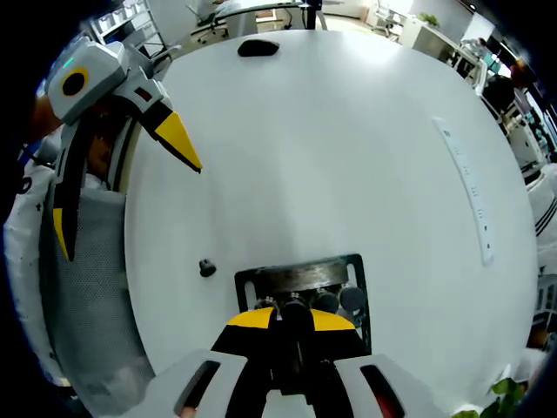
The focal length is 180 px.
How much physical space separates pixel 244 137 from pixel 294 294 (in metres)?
0.205

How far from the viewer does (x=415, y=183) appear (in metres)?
0.211

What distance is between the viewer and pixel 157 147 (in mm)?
232

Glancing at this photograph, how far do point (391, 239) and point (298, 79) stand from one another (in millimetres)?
300

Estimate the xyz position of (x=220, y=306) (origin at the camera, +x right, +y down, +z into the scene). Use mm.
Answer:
(-75, 93, 182)

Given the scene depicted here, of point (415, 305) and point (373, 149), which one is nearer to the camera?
point (415, 305)

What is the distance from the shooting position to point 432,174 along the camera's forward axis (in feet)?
0.703

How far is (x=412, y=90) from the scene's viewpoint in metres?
0.261

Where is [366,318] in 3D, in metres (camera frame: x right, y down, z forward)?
(0.087, 0.104, 0.171)

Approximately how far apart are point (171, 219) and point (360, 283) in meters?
0.240

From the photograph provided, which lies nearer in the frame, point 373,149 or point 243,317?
point 243,317

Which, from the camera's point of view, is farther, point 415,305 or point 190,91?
point 190,91

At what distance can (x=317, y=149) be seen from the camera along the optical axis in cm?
22.1

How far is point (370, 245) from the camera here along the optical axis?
195 mm

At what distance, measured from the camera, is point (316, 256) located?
0.634ft

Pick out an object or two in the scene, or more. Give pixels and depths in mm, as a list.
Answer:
- dark stopper [294, 311]: 114 mm

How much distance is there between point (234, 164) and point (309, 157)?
0.094 meters

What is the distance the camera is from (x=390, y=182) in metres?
0.211
